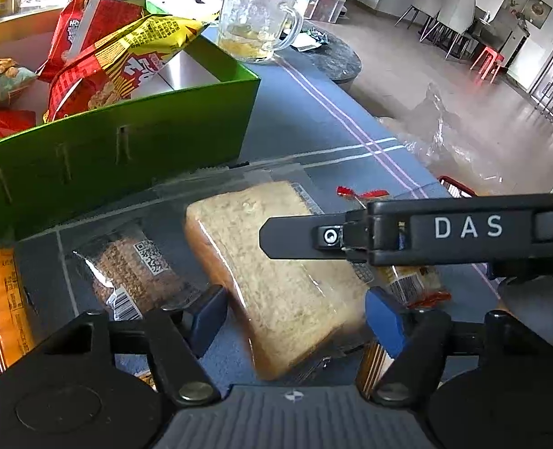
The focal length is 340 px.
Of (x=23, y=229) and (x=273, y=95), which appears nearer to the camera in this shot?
(x=23, y=229)

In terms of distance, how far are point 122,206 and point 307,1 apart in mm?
2731

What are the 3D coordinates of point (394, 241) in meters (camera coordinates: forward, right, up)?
(0.097, 0.035, -0.005)

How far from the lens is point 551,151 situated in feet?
9.292

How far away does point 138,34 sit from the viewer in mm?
179

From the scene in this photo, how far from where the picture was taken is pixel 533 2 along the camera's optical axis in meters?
3.397

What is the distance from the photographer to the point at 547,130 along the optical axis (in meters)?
3.374

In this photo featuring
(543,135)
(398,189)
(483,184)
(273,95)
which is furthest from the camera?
(543,135)

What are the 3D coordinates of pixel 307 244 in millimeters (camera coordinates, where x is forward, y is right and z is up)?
(130, 12, -8)

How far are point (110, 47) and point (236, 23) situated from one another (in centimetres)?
19.5

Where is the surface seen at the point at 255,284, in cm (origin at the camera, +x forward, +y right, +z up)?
(14.0, -0.9, -2.5)

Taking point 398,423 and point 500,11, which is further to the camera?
point 500,11

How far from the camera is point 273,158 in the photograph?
0.867 feet

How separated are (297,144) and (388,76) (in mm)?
2289

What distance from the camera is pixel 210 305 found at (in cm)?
12.0

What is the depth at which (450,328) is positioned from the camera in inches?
3.44

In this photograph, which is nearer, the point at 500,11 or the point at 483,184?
the point at 483,184

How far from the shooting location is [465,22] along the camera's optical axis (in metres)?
2.986

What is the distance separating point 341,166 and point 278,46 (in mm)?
194

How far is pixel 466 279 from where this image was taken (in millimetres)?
236

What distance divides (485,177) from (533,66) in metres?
5.650

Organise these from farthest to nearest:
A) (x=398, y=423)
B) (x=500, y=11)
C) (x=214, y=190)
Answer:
1. (x=500, y=11)
2. (x=214, y=190)
3. (x=398, y=423)

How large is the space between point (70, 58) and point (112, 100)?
8.4cm
